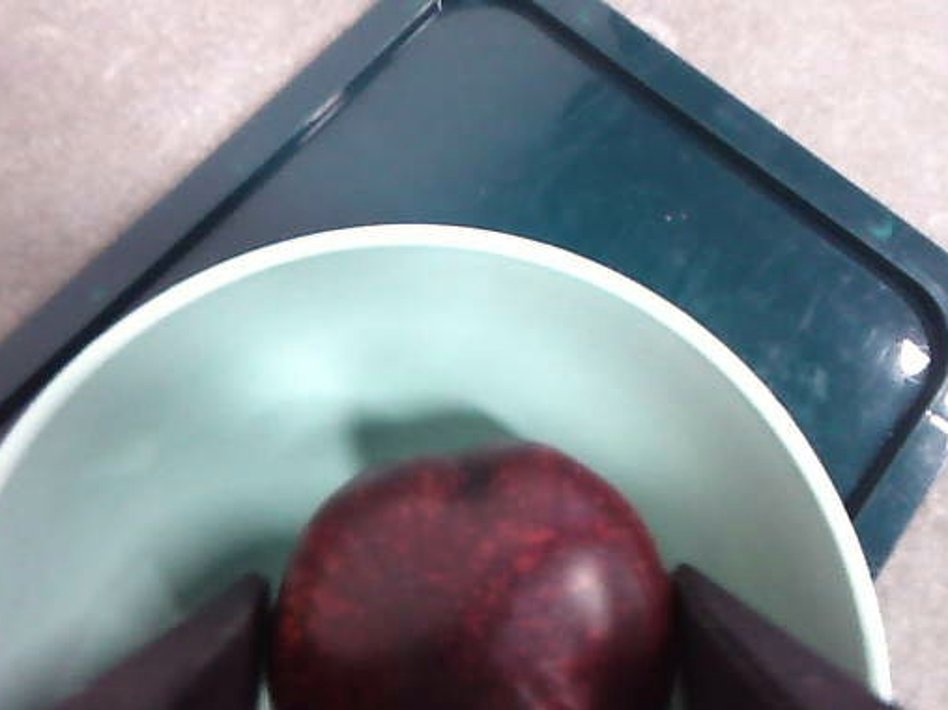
Hit the bowl at pixel column 169, row 464 sideways toward the farthest side edge of the frame. Which way is that, right or left? right
Gust hitting the bowl at pixel column 169, row 464 on its centre-facing side: would it move right or left in the photo? left
